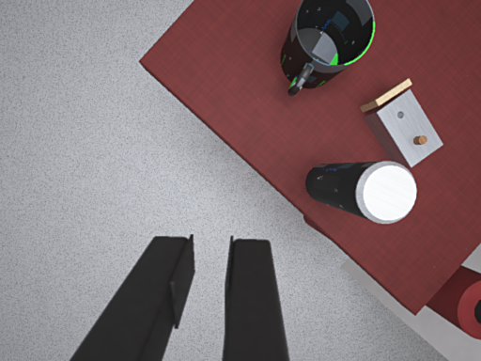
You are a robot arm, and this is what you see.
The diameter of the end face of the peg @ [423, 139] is 1.1 cm.
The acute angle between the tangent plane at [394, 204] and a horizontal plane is 0 degrees.
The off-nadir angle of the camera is 5 degrees.
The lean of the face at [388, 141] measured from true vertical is 1 degree.
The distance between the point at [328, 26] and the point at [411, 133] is 17.3 cm.
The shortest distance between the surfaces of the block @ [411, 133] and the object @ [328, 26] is 6.8 cm.
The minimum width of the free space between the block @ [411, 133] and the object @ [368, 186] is 7.1 cm.
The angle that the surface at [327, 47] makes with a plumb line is 90 degrees.
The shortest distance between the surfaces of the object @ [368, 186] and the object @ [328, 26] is 9.3 cm.
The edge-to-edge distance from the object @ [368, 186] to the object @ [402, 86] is 8.5 cm.
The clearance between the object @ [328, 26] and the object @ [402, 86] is 5.5 cm.
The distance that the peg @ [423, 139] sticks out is 0.9 cm.
